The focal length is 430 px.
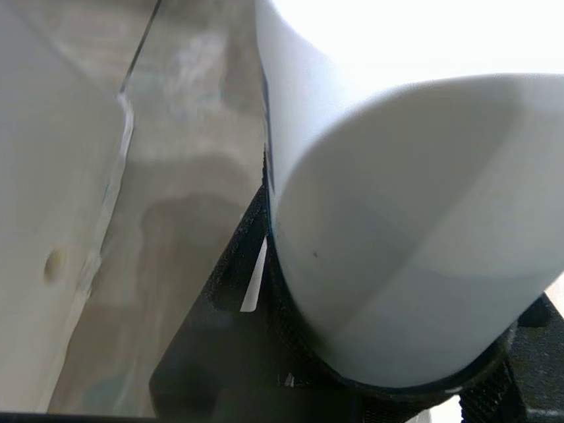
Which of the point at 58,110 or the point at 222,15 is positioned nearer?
the point at 58,110

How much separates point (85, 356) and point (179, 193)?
0.349ft

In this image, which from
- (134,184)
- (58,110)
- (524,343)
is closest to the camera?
(524,343)

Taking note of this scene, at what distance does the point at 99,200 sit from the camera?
0.265 meters

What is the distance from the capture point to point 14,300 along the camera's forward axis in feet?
0.657

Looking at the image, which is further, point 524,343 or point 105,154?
point 105,154

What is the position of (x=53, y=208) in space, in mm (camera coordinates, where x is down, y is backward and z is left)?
(-1, -221, 111)

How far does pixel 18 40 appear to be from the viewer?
0.186m

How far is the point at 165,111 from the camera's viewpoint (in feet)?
0.996

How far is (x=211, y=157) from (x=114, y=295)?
10.5 centimetres

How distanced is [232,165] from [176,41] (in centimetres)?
11.3

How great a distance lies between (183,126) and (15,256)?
138mm

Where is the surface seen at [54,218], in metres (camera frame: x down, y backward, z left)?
(0.003, -0.223, 0.112)

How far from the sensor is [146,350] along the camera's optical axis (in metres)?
0.240

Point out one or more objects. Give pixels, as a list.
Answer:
- white bottle (429, 237)

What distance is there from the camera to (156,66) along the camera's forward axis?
317 millimetres

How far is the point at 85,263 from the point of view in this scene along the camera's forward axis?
25.4cm

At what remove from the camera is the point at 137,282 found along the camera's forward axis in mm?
256
